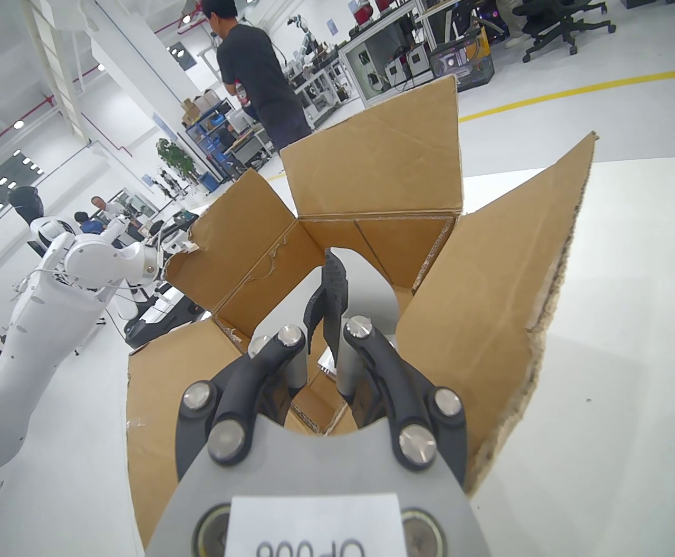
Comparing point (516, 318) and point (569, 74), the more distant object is point (569, 74).
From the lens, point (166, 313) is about 2.00 meters away.
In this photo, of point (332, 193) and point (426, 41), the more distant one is point (426, 41).
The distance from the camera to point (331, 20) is 4.30 meters.
